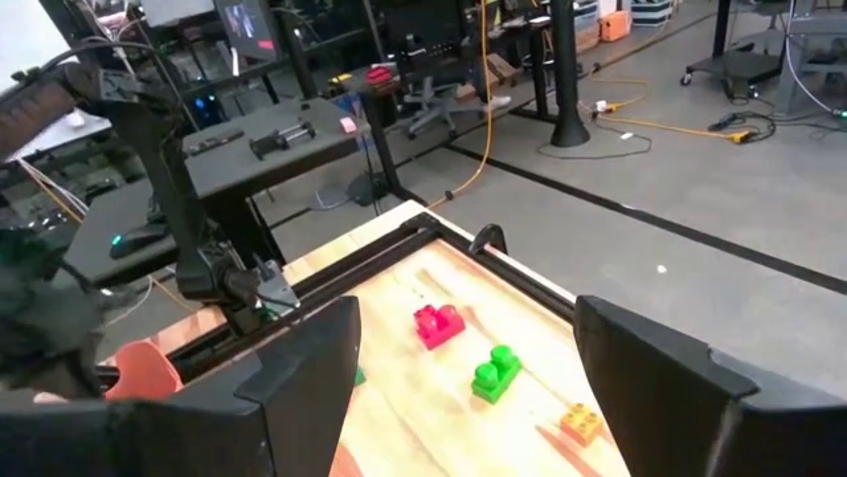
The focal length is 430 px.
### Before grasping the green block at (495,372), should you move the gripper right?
Yes

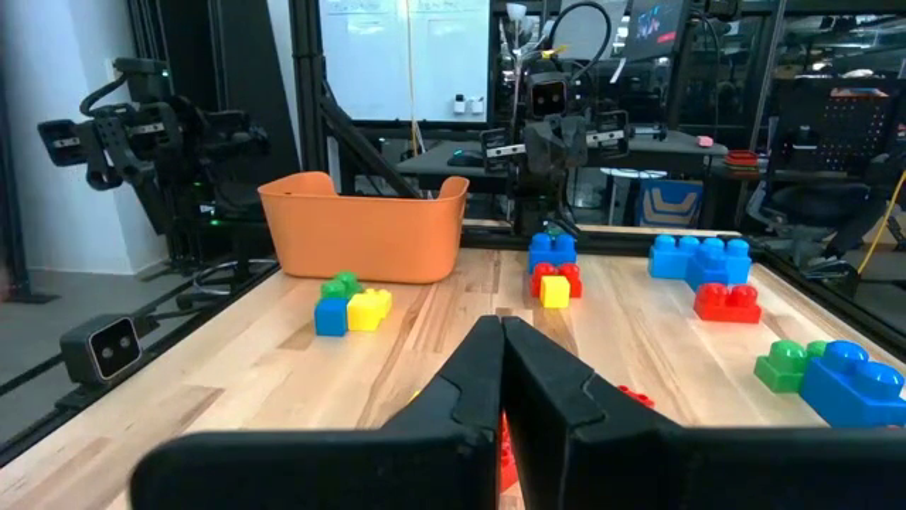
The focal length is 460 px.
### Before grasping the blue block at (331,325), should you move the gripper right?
No

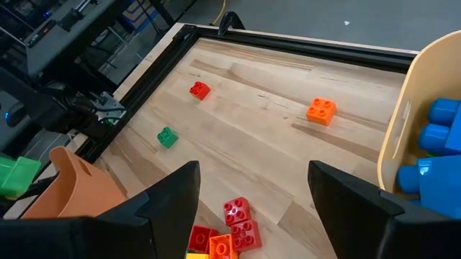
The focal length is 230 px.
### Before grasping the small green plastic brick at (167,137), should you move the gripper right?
No

